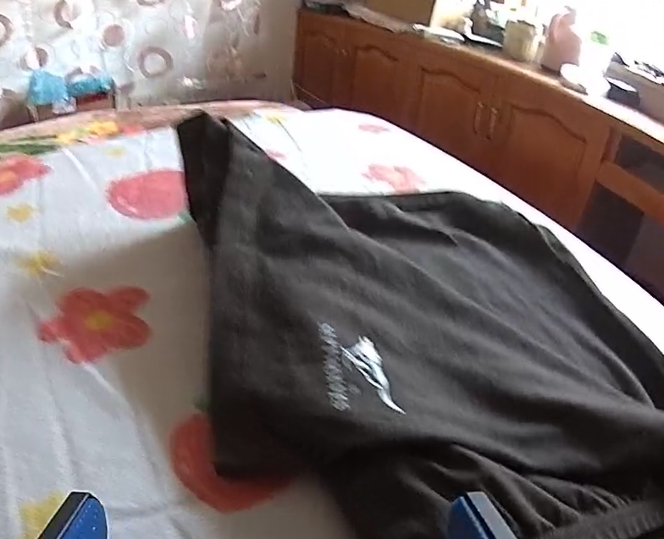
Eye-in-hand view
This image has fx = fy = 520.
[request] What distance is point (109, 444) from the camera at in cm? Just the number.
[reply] 17.1
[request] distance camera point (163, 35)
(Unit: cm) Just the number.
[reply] 180.8
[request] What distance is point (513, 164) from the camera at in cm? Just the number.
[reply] 141.4
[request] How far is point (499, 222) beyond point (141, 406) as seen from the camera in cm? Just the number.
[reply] 14.4
